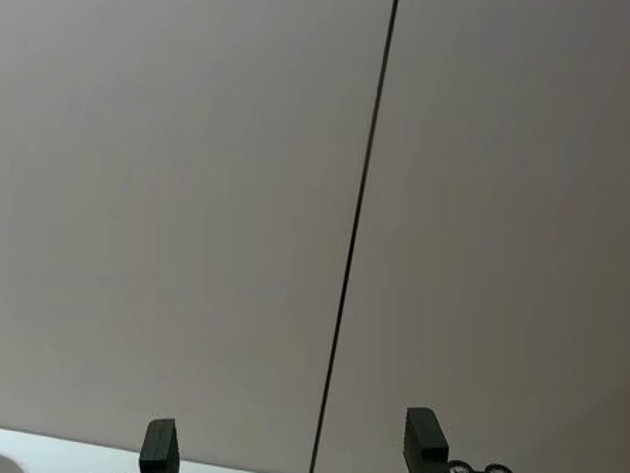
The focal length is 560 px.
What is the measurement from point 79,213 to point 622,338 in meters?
0.51

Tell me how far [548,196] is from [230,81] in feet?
0.95

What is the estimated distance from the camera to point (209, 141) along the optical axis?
492mm

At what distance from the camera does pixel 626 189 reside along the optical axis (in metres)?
0.49

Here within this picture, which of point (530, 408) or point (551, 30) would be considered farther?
point (530, 408)

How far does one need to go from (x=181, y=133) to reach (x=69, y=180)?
0.372 feet

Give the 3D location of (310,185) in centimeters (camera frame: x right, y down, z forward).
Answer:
(-0.5, -4.4, 49.6)

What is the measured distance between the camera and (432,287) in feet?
1.66

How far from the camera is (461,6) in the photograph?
47.2 centimetres

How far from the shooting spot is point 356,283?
50.7 cm

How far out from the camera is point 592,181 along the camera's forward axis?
19.30 inches

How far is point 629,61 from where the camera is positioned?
1.561 ft

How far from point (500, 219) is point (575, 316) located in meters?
0.11

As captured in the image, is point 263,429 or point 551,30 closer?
point 551,30

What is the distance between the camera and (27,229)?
50.5cm

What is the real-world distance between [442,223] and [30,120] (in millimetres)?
381

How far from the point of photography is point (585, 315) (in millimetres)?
508

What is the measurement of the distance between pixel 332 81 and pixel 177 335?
27.1cm

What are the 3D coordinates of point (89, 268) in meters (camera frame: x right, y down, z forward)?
(-0.212, 0.031, 0.510)

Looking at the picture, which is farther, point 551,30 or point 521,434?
point 521,434

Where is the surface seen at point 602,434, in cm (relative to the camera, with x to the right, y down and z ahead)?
(26.7, 18.5, 52.4)
